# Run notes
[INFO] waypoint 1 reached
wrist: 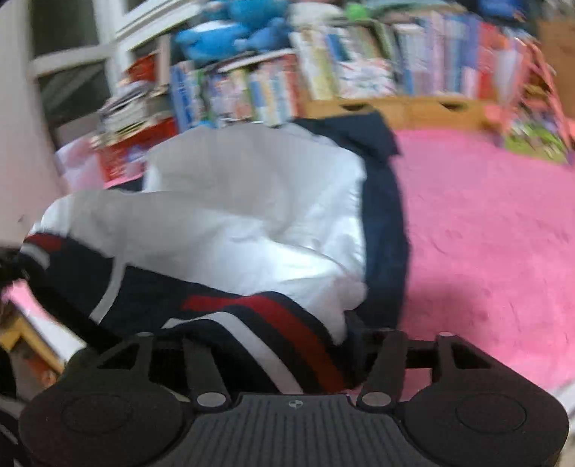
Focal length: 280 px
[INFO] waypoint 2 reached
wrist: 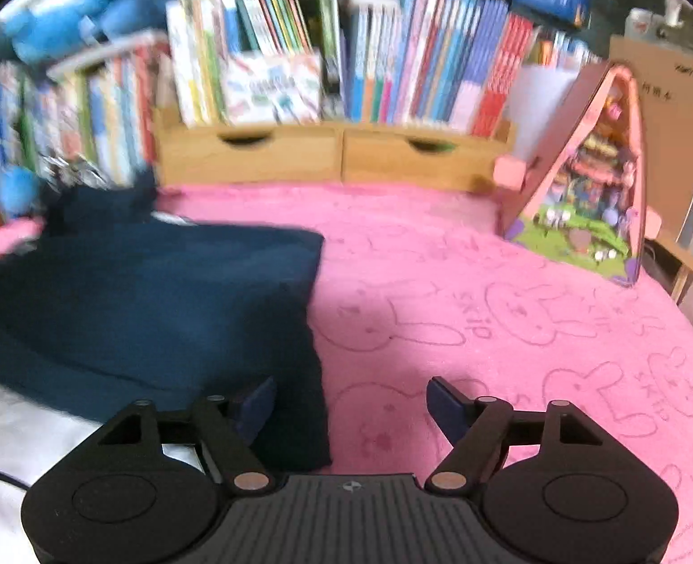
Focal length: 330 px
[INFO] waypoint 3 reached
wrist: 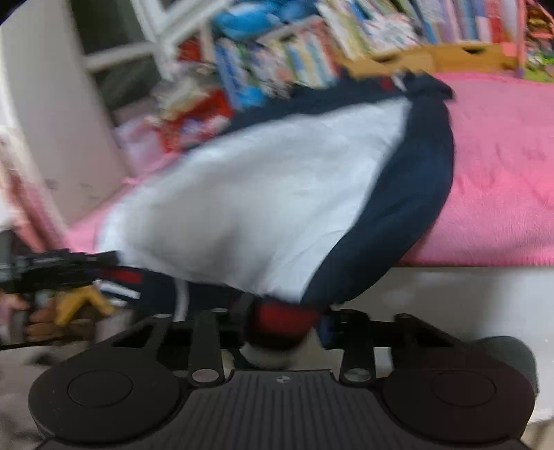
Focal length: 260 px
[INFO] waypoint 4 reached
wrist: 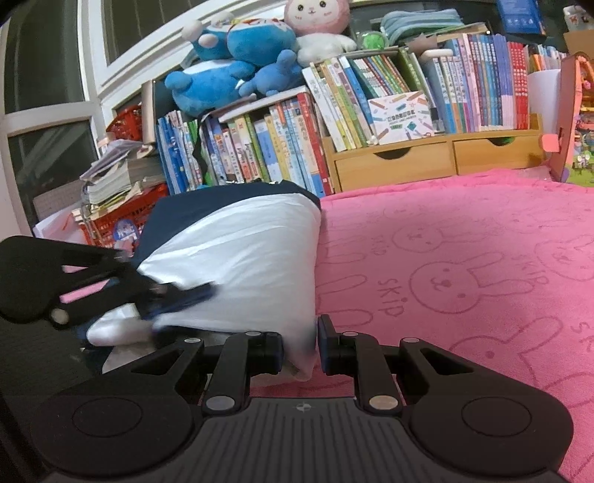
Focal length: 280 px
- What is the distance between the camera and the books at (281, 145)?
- About 55.1 cm
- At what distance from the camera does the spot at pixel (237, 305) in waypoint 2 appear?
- About 19.8 cm
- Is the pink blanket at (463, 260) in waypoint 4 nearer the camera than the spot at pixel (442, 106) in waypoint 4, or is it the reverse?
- The pink blanket at (463, 260) in waypoint 4
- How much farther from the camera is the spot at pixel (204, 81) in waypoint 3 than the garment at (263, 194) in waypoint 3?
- About 51.1 cm
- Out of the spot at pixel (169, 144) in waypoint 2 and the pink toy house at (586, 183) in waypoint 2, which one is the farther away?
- The spot at pixel (169, 144) in waypoint 2
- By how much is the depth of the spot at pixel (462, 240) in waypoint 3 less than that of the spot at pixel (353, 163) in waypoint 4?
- 39.2 cm
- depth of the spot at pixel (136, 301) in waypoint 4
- About 13.7 cm
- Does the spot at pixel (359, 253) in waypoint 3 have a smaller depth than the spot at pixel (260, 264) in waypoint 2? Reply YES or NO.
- YES
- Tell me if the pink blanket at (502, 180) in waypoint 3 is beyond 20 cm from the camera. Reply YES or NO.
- NO
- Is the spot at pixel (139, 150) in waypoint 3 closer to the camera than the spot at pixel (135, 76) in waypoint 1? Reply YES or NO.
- NO
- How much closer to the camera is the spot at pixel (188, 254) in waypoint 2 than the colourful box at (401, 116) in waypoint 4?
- 20.8 cm
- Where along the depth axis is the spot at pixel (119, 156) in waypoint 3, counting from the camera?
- About 75.2 cm
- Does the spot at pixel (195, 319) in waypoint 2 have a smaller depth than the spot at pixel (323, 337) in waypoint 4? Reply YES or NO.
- NO
